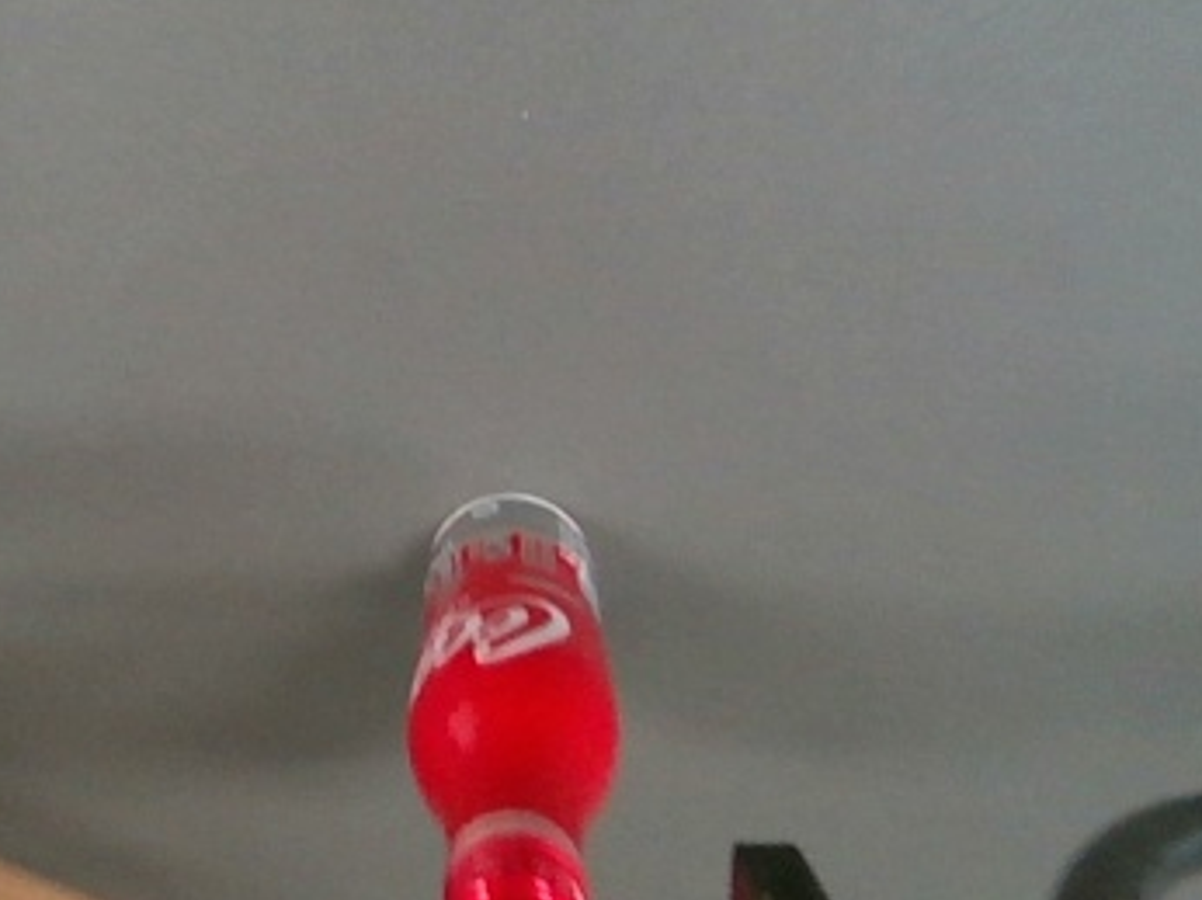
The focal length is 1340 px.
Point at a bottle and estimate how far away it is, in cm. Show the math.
Location: (508, 707)
Edge pixels: (408, 747), (620, 747)
Span in the image = 620 - 408 = 212 px
Physical span ≈ 4.9 cm
Depth = focal length · physical span / span in the image = 1340 · 4.9 / 212 = 31.0 cm
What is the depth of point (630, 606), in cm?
42.0
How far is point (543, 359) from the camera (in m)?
0.40
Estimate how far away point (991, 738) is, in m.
0.42
